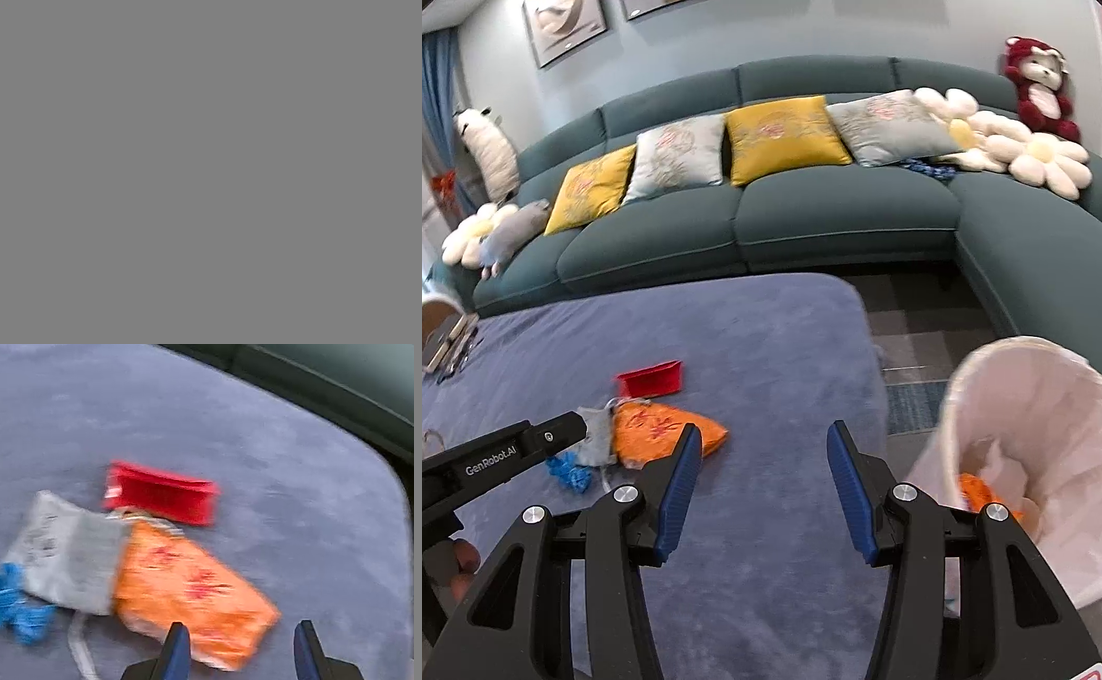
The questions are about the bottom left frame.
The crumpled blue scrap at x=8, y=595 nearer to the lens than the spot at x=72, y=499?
yes
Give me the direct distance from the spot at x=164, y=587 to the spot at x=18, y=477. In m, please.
0.164 m
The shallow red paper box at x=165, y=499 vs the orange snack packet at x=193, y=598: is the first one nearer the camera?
no
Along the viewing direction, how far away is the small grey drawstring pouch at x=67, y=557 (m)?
0.265 m
